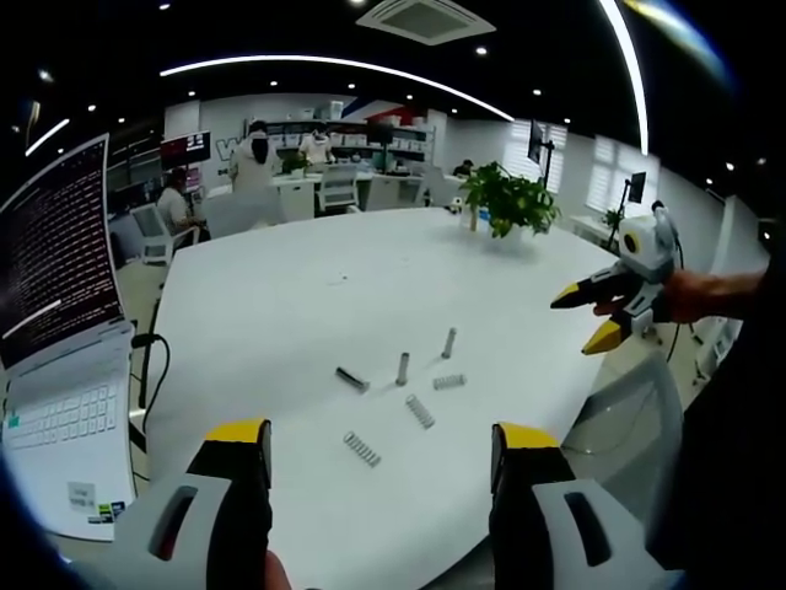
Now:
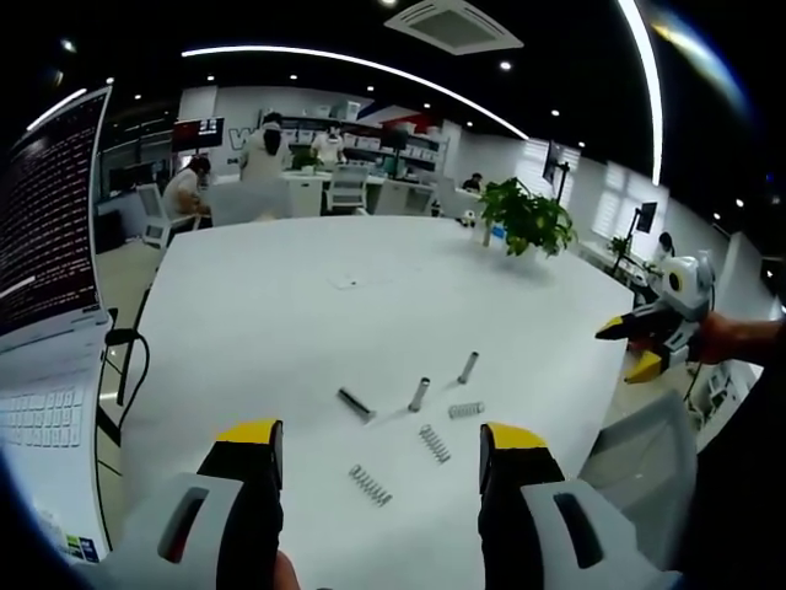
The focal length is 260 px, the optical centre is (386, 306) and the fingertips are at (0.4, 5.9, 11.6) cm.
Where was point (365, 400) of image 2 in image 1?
[360, 375]
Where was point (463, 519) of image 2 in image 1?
[447, 478]
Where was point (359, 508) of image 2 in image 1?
[351, 469]
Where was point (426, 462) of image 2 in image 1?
[412, 428]
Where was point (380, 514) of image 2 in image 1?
[370, 473]
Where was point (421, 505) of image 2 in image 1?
[408, 466]
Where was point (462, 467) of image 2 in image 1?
[445, 434]
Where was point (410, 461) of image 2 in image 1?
[398, 428]
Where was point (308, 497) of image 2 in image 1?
[308, 463]
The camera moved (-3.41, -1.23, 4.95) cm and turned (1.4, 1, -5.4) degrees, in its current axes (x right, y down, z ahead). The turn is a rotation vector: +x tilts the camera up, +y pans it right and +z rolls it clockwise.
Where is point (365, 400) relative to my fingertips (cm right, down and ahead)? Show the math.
Match in image 1: (360, 375)
Lens distortion: small
Corrected for the turn = (360, 375) rotated by (-1.4, -1, 5.4) degrees = (348, 379)
Shift in y = 379 - 400 = -21 px
Pixels from centre = 379 - 306 = 73 px
Depth = (focal length * move down - pixels from centre * move ahead) / shift = (260 * (-1.23) - 73 * 4.95) / (-21) = (-319.8 - 361.35) / (-21) = -681.15 / (-21) = 32.4 cm
Right of the camera: about -2.8 cm
Down from the camera: about 12.3 cm
From the fingertips = (right, down, depth) - fingertips = (-2.8, 12.3, 32.4) - (0.4, 5.9, 11.6) = (-3.2, 6.4, 20.8) cm
Between the fingers? no
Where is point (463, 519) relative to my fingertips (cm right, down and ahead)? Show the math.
Match in image 1: (447, 478)
Lens distortion: too large to triangulate
Depth: about 20.2 cm
Right of the camera: about 8.3 cm
Down from the camera: about 23.0 cm
From the fingertips = (right, down, depth) - fingertips = (8.3, 23.0, 20.2) - (0.4, 5.9, 11.6) = (7.9, 17.1, 8.6) cm
Between the fingers? no
